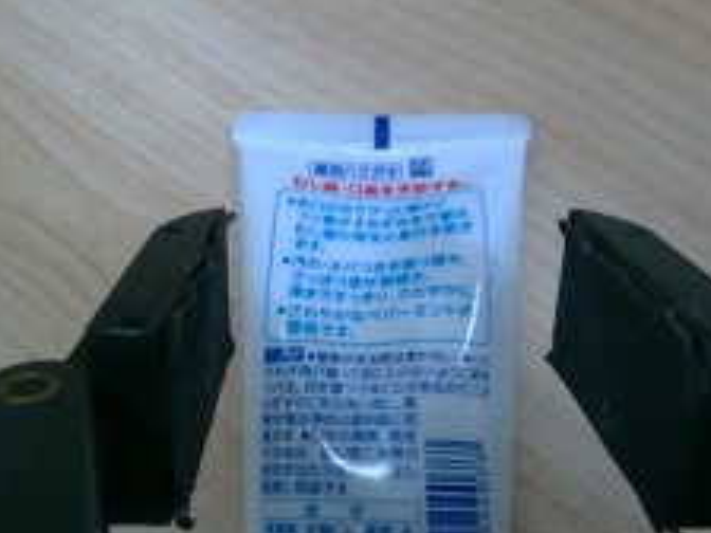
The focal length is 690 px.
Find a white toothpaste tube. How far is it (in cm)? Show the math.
Location: (379, 191)
Edges: (245, 355), (515, 355)
Apparent size = 515 - 245 = 270 px
Physical size ~ 5.3 cm
Depth = focal length * physical size / apparent size = 690 * 5.3 / 270 = 13.5 cm
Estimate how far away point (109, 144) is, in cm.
15.6
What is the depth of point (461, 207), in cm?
14.1
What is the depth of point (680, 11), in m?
0.156
